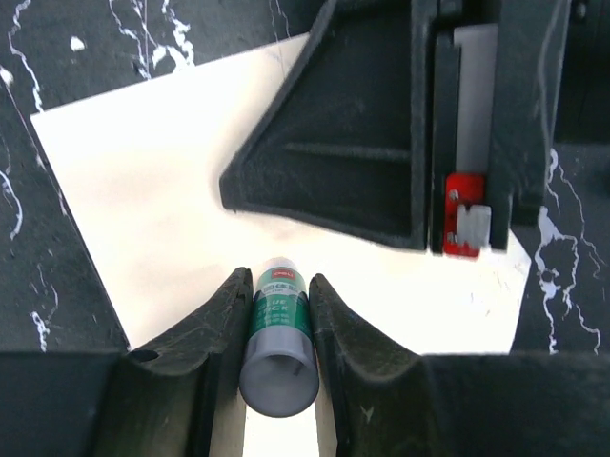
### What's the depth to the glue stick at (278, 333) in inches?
about 4.2 in

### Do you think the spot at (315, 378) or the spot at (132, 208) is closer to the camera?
the spot at (315, 378)

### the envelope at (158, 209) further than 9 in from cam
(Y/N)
N

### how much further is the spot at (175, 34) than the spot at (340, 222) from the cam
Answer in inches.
about 1.2 in

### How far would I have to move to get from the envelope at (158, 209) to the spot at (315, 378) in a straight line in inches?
about 3.6 in

